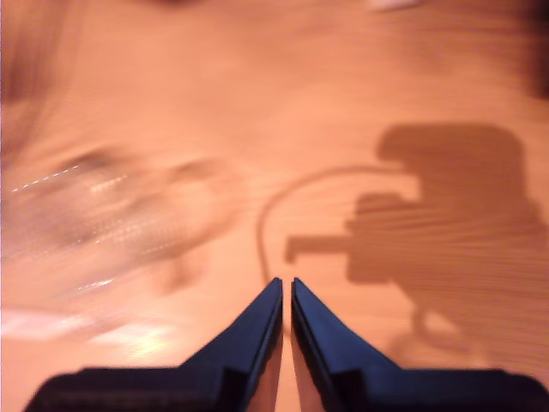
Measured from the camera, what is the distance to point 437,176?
12.43 inches

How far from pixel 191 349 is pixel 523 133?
316mm

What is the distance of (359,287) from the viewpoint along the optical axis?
30.3 centimetres

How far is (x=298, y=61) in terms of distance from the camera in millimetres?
328

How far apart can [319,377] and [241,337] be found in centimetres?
2.0

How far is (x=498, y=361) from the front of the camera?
297 millimetres

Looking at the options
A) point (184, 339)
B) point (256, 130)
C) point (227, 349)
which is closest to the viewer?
point (227, 349)

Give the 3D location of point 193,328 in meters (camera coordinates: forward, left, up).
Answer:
(0.297, 0.065, -0.093)

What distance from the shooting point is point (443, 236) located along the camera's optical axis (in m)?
0.31

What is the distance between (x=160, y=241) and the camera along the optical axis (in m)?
0.31

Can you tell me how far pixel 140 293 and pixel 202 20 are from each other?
230mm

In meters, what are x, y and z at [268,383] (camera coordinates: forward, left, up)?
(0.098, 0.003, -0.044)

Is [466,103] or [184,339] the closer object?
[184,339]

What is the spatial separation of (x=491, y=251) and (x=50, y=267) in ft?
1.13

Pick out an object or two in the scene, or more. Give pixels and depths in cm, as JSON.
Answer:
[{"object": "blurred cup", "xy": [103, 207], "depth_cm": 30.9}]

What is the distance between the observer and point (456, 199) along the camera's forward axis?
0.31m

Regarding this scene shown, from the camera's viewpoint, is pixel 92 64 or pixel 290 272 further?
pixel 92 64

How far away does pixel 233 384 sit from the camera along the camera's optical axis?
0.206ft
